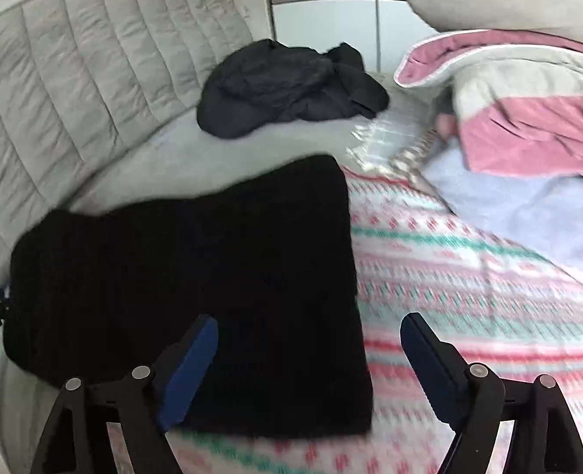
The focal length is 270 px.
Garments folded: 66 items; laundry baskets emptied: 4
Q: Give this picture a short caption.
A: Dark clothes on a striped bed
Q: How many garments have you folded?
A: I have folded 66 garments.
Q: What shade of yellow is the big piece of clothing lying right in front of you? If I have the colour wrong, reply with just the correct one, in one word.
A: Black
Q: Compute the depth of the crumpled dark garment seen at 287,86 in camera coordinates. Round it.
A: I'd say 0.62 m.
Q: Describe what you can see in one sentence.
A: A large black garment lies spread on a bed with a striped cover, with another dark garment crumpled behind it, a quilted grey panel on the left and pink and grey bedding on the right.
